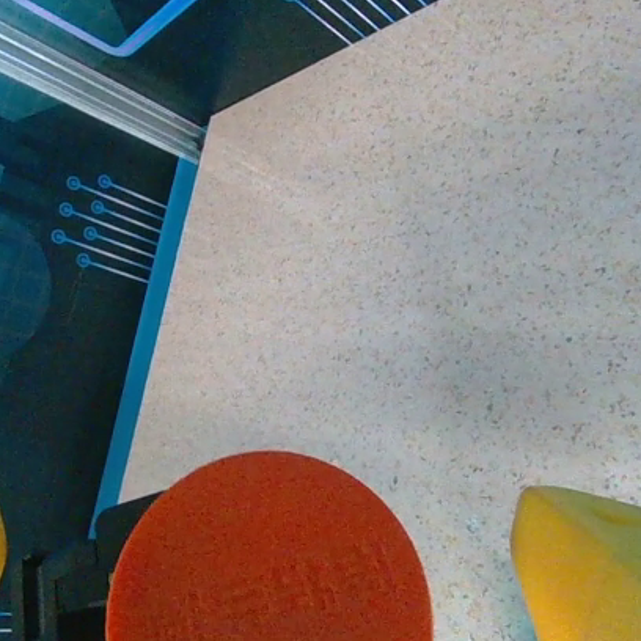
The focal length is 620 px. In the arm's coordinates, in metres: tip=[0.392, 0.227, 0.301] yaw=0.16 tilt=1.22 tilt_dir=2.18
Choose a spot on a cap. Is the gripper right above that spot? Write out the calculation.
Cap: at (269, 561)
Spot straight below the gripper: (306, 528)
Error right in the image ≈ -0.005 m
Error up in the image ≈ -0.004 m
Image right, in the arm's axes = (cos(yaw), sin(yaw)) = (cos(0.16), sin(0.16)) = (0.987, 0.159)
Image up, in the arm's axes = (-sin(yaw), cos(yaw)) = (-0.159, 0.987)
Move = error right · image right + error up · image up = -0.005 · (0.987, 0.159) + (-0.004) · (-0.159, 0.987) = (-0.004, -0.005) m
Goal = tip + move = (0.392, 0.227) + (-0.004, -0.005) = (0.388, 0.222) m
Distance to move = √((-0.004)² + (-0.005)²) = 0.006 m
Lined up (within 0.02 m)? 0.006 < 0.02, so yes
